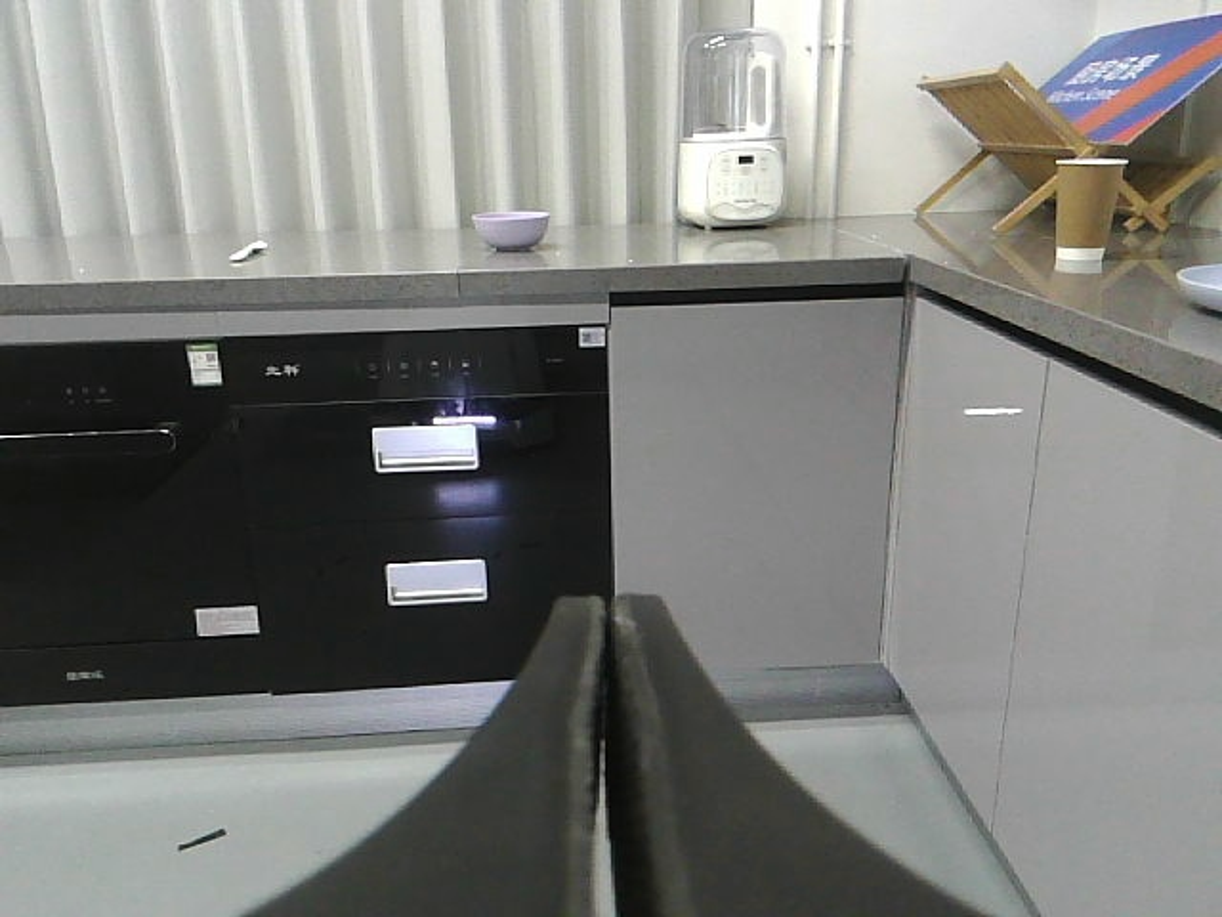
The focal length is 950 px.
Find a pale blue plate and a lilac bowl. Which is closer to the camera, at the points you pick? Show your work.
Pale blue plate: pixel (1203, 289), depth ≈ 100.9 cm
Lilac bowl: pixel (512, 230), depth ≈ 159.3 cm
Depths: 100.9 < 159.3
Answer: pale blue plate
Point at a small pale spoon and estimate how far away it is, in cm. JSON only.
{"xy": [251, 249], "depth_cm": 165.8}
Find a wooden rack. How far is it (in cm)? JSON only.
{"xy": [1012, 113], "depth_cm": 165.6}
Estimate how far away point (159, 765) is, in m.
1.649
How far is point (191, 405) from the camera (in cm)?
148.0
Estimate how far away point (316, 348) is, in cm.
146.4
